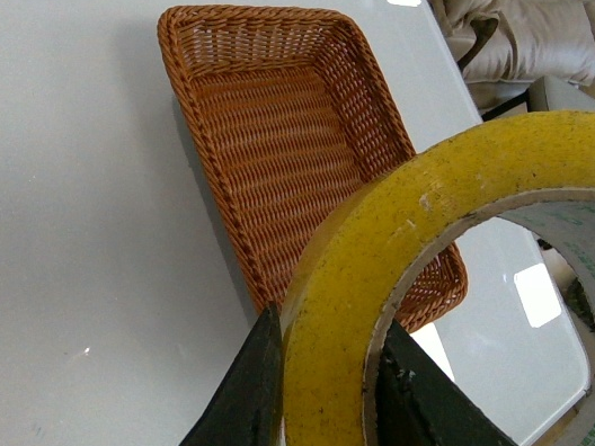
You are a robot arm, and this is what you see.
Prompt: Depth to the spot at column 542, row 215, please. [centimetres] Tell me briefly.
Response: 11.9 cm or so.

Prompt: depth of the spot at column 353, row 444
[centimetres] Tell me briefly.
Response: Looks like 8.2 cm.

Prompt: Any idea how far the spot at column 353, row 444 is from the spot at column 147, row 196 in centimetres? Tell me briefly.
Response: Approximately 34.7 cm.

